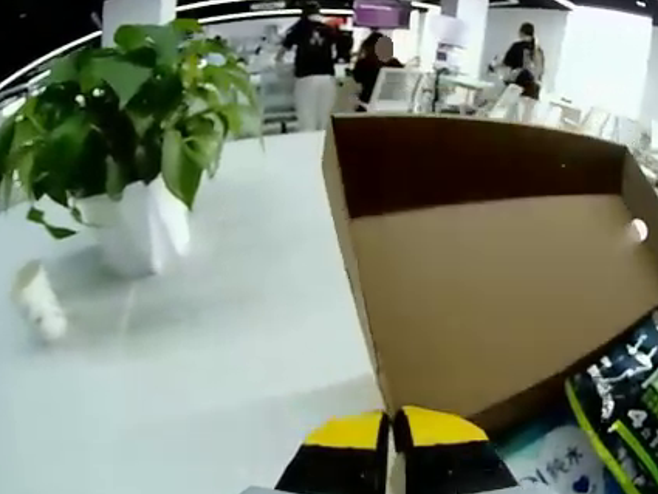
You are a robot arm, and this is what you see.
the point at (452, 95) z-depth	12 ft
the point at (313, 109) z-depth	9 ft
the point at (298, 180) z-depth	2 ft
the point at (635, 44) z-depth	8 ft
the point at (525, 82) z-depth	9 ft
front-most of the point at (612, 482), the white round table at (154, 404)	the point at (612, 482)
